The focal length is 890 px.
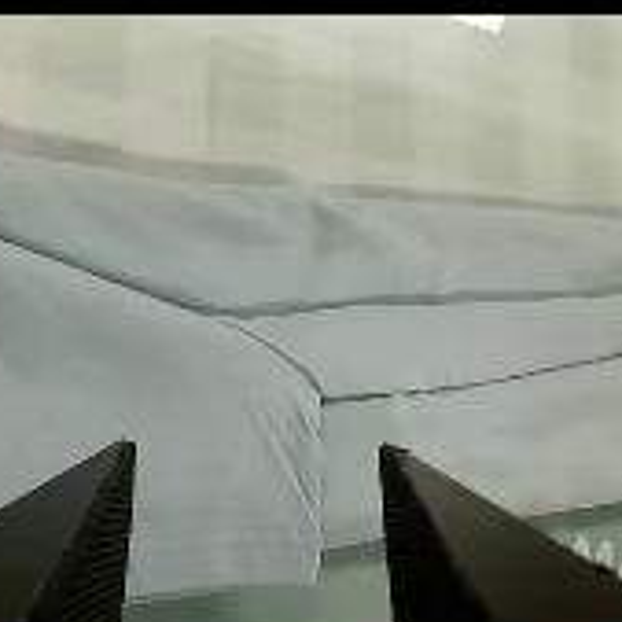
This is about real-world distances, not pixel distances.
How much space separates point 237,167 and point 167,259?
0.056m

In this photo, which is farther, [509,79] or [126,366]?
[509,79]

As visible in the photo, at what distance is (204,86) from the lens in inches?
15.29

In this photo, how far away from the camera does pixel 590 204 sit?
1.710 feet

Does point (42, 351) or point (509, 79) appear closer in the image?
point (42, 351)

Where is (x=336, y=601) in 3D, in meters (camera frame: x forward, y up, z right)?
(0.390, -0.129, 0.011)

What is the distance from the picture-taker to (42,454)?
329 mm

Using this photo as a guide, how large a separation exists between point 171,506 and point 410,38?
0.263m

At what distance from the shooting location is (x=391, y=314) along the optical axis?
43.0 centimetres

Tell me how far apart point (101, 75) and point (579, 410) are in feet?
1.009

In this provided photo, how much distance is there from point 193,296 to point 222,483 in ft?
0.263

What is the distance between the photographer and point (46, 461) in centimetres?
32.9

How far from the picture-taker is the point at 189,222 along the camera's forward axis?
0.377 metres

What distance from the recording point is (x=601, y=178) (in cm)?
53.0

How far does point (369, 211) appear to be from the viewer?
432 mm

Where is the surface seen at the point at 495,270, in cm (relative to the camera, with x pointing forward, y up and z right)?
(47.2, 2.1, 9.7)

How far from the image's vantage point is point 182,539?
0.355m

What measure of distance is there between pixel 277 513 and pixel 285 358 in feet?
0.223

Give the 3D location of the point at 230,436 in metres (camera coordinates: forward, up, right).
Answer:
(0.373, -0.053, -0.034)

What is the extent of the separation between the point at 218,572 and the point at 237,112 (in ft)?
0.658
